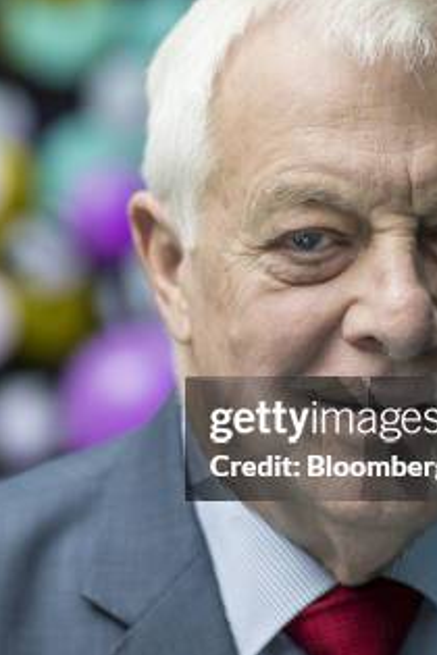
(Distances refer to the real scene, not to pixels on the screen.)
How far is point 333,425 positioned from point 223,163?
0.61 ft

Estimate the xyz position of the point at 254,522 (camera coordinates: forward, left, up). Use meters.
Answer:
(1.19, -0.03, -0.13)

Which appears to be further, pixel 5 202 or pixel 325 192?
pixel 5 202

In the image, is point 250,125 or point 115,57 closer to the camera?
point 250,125

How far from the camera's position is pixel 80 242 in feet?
10.8

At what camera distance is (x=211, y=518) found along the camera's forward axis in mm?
1239

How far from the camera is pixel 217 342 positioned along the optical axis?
44.2 inches

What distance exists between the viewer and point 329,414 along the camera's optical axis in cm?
105

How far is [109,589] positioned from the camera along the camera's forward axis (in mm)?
1210

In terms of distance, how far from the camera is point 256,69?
1083 mm

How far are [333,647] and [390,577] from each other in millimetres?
62

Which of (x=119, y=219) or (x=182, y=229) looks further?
(x=119, y=219)

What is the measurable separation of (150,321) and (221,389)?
2.15 metres

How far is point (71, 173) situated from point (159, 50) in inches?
86.8

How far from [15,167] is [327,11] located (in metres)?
2.31

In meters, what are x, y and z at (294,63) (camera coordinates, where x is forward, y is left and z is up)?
(1.07, -0.05, 0.17)

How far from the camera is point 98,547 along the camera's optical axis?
4.07ft

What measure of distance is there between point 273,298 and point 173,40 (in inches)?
8.7

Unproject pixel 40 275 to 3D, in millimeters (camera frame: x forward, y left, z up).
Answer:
(3335, 342, 101)

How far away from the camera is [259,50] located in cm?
109

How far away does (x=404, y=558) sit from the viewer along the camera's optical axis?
1.19 metres
